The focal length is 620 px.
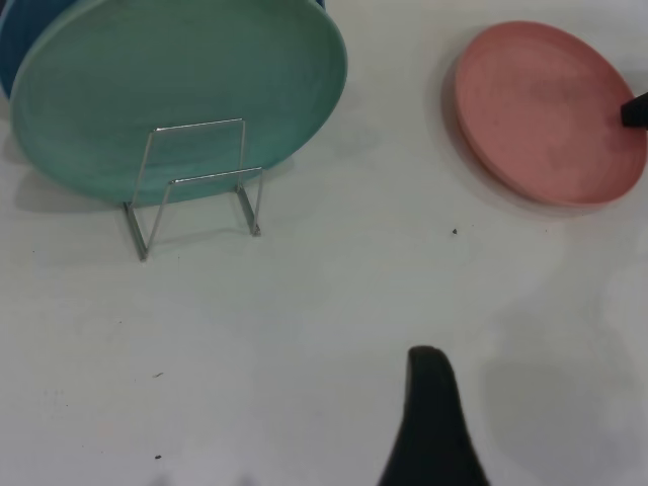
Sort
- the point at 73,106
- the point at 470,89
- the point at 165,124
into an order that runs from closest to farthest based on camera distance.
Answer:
1. the point at 73,106
2. the point at 165,124
3. the point at 470,89

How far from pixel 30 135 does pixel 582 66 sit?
51.6 cm

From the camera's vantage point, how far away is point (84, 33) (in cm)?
31.4

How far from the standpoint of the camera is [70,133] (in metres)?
0.380

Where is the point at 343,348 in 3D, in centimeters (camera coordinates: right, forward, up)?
(0.9, 45.8, -7.3)

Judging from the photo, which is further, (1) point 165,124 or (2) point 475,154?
(2) point 475,154

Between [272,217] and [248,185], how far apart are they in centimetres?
3.2

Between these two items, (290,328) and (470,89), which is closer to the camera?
(290,328)

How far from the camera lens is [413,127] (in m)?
0.553

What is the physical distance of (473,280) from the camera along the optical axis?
0.511 metres

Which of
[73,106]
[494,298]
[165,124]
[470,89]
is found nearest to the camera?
[73,106]

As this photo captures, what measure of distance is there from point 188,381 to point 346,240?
16.2 cm

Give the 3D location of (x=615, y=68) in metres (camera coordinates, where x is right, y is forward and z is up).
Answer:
(0.283, 0.625, 0.182)

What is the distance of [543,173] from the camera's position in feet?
1.867

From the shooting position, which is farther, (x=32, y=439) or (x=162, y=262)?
(x=162, y=262)

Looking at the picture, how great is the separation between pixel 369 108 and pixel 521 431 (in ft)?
0.965

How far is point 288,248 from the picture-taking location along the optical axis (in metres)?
0.475

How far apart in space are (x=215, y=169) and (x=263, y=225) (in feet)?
0.182

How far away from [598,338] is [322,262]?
0.803 feet

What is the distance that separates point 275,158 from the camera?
1.529 feet

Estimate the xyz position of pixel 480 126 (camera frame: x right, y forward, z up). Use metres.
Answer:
(0.136, 0.568, 0.114)

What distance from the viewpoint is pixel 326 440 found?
43.0cm

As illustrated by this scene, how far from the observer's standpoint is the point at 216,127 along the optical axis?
0.432 meters
